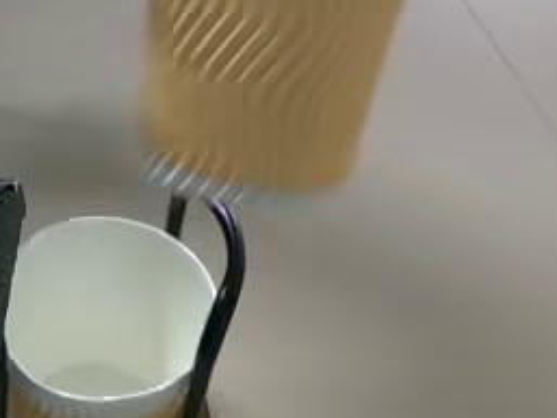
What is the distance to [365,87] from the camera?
20.3cm

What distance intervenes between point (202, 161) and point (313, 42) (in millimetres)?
40

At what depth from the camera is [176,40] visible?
19.3 centimetres

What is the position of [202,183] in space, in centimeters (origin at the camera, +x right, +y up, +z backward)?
(-1.8, 0.7, -20.7)

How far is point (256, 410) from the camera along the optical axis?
37.0 cm

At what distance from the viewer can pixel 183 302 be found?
308 mm

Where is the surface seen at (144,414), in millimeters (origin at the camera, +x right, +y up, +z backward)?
(-43, -64, -277)

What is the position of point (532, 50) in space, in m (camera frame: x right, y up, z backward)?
(0.180, 0.113, -0.610)

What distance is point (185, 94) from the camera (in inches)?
7.79

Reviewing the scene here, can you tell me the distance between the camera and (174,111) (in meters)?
0.201

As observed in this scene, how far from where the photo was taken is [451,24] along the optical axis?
610mm

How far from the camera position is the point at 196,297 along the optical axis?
299 millimetres

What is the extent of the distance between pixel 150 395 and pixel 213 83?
11.5 centimetres

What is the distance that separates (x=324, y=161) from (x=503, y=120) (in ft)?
1.200

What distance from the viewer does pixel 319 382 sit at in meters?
0.386
